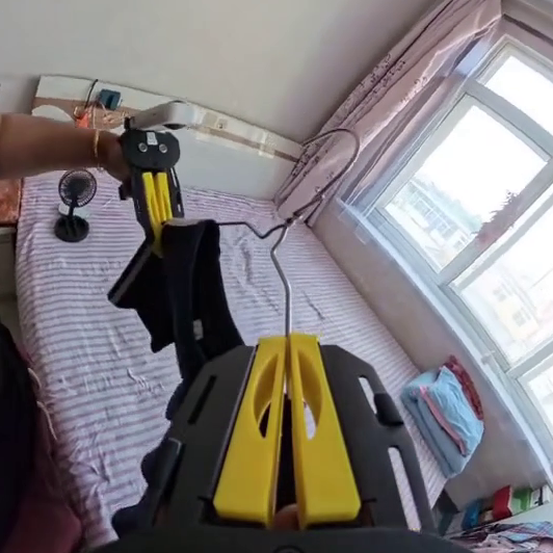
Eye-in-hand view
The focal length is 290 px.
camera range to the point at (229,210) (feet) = 6.8
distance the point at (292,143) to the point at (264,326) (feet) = 5.1
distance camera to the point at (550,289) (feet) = 4.8
